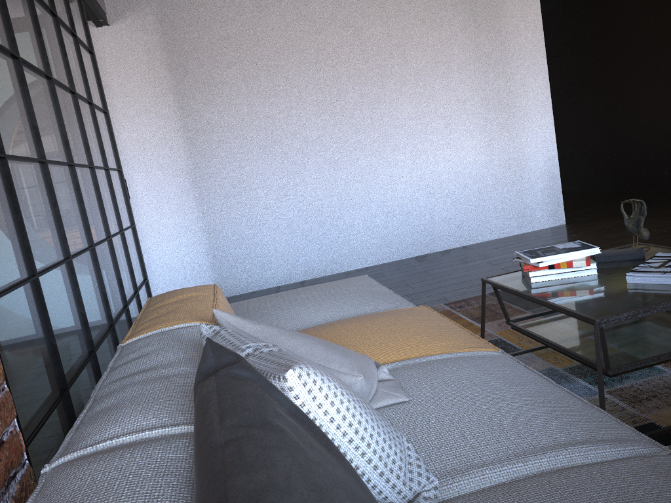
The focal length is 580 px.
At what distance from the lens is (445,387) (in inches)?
55.0

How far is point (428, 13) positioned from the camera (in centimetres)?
515

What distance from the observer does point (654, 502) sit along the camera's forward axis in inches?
35.4

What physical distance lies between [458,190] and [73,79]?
3.51m

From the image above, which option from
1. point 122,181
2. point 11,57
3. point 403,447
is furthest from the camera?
point 122,181

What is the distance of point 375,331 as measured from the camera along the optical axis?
77.3 inches

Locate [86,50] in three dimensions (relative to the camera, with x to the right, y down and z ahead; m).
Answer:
(-1.52, -1.25, 3.55)

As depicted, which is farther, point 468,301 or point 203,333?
point 468,301

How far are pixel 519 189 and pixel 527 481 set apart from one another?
4842 millimetres

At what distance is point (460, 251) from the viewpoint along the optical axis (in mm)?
5235

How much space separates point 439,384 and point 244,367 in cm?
71

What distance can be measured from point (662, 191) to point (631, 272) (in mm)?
5128

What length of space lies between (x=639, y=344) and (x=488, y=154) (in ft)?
12.0

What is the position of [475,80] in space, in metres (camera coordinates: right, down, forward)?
(1.28, -1.60, 5.31)

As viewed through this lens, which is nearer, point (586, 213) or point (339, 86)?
point (339, 86)

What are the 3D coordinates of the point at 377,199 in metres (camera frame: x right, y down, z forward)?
(0.38, -0.51, 5.26)

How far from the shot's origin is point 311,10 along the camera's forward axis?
4945mm

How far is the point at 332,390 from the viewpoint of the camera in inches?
34.6

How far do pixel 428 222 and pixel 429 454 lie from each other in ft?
14.4

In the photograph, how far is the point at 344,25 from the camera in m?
5.02

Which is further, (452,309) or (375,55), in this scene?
(375,55)

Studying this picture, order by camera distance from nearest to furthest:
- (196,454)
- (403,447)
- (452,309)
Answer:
(196,454)
(403,447)
(452,309)

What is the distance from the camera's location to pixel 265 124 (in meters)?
4.99
